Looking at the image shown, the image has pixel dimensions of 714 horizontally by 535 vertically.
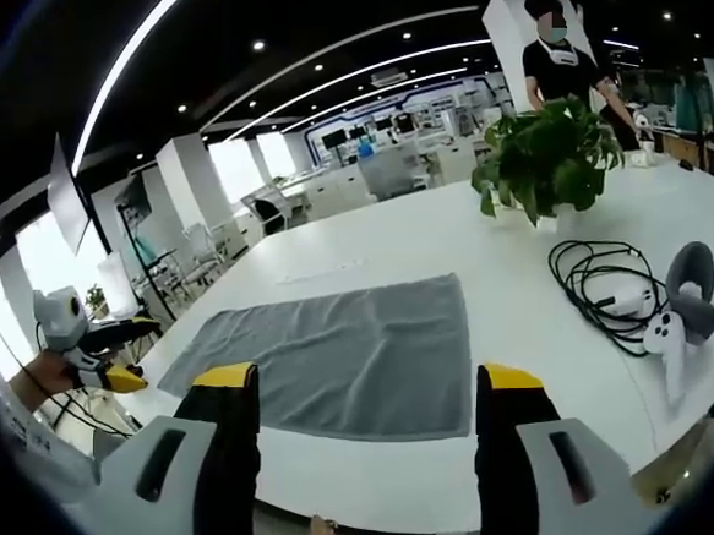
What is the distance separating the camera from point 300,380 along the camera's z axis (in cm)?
39.7

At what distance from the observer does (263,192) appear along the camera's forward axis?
9.449 feet

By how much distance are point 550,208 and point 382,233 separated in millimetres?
536

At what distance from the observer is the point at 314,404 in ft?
1.13

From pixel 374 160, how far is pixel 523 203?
7.423 ft

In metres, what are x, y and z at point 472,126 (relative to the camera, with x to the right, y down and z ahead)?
(1.532, -1.855, 2.824)

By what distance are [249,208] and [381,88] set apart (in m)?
4.87

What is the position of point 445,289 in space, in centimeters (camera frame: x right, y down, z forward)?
(16.9, 4.4, 47.7)

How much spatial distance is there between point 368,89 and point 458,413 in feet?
22.00

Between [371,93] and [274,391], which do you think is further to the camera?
[371,93]

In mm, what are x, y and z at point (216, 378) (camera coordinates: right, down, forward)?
(-55, 44, 84)

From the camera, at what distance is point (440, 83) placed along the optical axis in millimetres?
4948

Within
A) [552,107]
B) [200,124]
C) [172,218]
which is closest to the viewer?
[552,107]

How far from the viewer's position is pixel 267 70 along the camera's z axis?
3.02 m

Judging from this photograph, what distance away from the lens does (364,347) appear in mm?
423

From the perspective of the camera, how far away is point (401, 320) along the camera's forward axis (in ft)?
1.47

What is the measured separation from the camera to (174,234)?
413.2cm

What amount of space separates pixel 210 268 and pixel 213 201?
1.85 metres

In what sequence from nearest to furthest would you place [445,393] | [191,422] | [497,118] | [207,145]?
[191,422] → [445,393] → [497,118] → [207,145]

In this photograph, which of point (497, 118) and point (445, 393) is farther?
point (497, 118)

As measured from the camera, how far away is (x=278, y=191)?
299.2 centimetres

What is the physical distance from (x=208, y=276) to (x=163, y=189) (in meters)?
2.53
